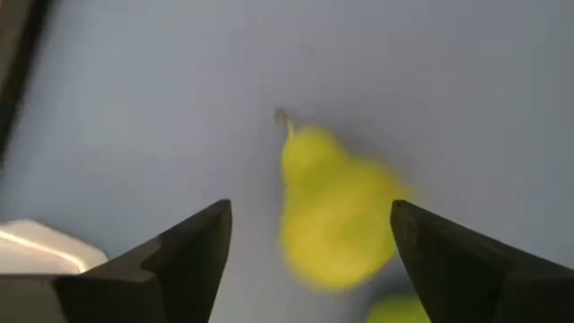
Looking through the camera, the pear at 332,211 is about 14.3 centimetres away.
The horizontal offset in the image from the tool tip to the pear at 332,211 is 1.1 centimetres right.
